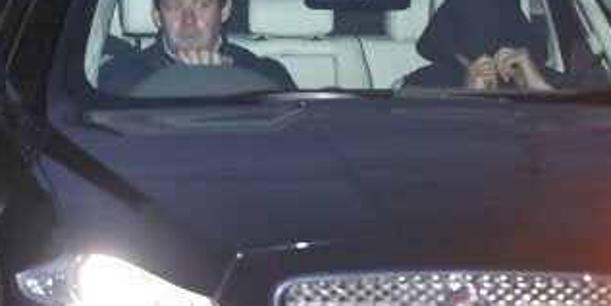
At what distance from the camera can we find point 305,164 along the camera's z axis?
12702mm

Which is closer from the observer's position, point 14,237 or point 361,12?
point 14,237

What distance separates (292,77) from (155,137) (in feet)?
6.40

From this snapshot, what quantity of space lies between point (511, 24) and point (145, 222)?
3.81m

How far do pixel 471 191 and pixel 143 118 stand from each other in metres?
1.83

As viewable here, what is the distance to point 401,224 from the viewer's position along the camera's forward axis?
11.8m

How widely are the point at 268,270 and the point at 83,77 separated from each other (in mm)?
3165

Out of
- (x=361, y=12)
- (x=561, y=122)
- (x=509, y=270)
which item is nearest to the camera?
(x=509, y=270)

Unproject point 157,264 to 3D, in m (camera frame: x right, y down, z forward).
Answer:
(-0.28, 0.21, 11.67)

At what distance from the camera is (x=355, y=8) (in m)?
15.6

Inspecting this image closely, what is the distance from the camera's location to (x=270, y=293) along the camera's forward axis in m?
11.5

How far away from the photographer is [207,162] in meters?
12.8

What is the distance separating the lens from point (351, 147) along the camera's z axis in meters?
13.0

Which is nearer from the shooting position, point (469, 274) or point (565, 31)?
point (469, 274)

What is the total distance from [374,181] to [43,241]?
2.27ft

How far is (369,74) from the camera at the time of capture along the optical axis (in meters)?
16.2

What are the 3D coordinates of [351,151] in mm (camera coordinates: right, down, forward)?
(96, -4, 12940)

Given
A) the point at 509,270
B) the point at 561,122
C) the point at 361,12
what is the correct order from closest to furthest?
the point at 509,270 < the point at 561,122 < the point at 361,12

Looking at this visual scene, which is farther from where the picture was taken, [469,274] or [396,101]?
[396,101]

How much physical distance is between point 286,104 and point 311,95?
152 mm

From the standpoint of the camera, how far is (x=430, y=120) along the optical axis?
13786 mm

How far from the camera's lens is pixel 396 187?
40.4ft

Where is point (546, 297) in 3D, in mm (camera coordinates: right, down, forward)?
(446, 268, 11512)
